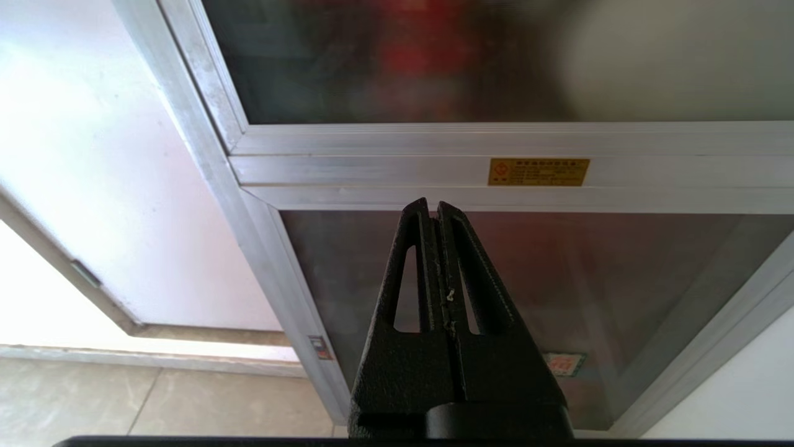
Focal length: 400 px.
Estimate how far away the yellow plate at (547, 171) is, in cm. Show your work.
Real size ≈ 8.9 cm
Edge pixels: (489, 171), (586, 172)
Apparent size = √((586 - 489)² + (172 - 171)²) = 97 px
Distance from the camera = focal length · real size / apparent size = 400 · 8.9 / 97 = 36.7 cm
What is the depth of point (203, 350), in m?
1.191
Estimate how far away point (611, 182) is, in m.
0.375
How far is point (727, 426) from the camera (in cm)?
61.6
